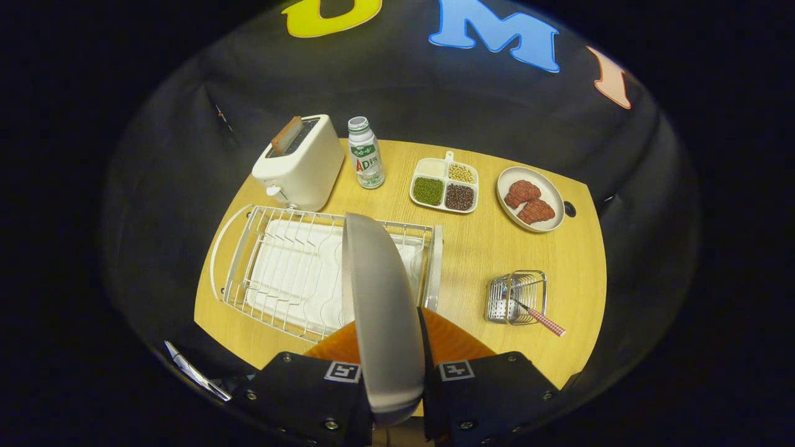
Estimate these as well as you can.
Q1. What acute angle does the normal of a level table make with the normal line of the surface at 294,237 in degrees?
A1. 2

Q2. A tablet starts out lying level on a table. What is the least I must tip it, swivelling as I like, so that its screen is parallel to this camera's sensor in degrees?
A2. 26

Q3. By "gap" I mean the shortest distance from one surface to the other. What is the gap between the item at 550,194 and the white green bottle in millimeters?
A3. 255

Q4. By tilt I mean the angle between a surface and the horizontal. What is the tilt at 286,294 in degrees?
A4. 1

